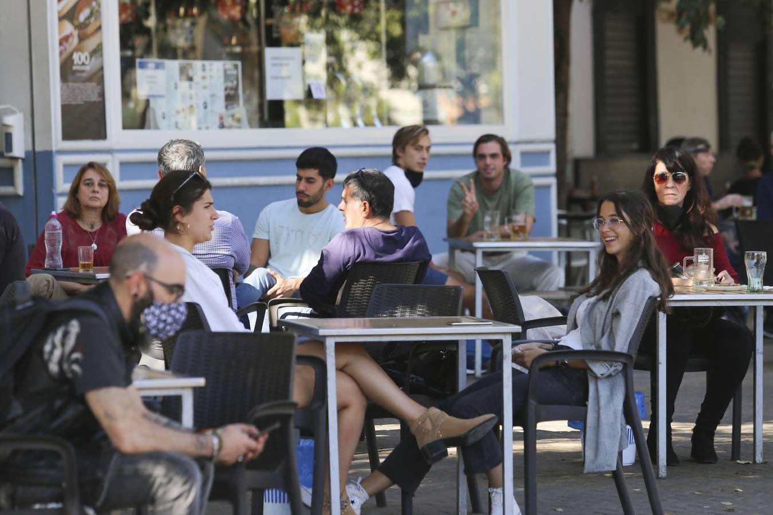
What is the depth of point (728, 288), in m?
12.422
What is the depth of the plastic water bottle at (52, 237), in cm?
1419.5
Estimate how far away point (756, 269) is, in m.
12.320
